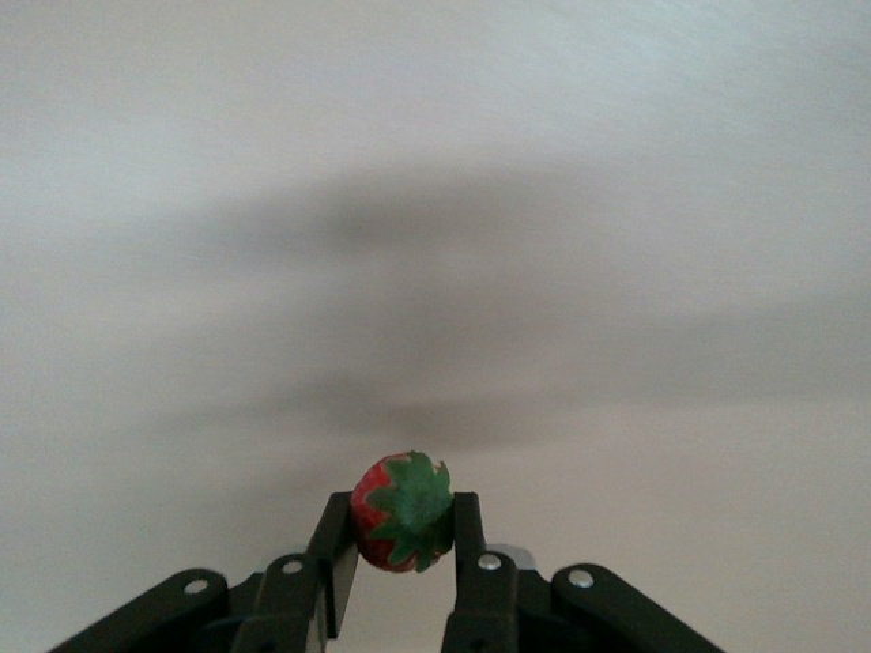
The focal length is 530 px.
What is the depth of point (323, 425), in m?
0.249
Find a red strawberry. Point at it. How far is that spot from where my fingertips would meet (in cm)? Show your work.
Where the fingertips would meet: at (404, 520), depth: about 16.4 cm
Red strawberry: at (400, 499), depth: about 13.5 cm
Ahead = object depth - fingertip depth = 13.5 - 16.4 = -2.9 cm
Right of the fingertips: about 0.1 cm
Down from the fingertips: about -1.6 cm
Straight-line distance = sqrt(ahead^2 + right^2 + down^2) = sqrt((-2.9)^2 + 0.1^2 + (-1.6)^2) = 3.3 cm
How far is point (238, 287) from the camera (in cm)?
22.9
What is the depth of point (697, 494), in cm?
23.7
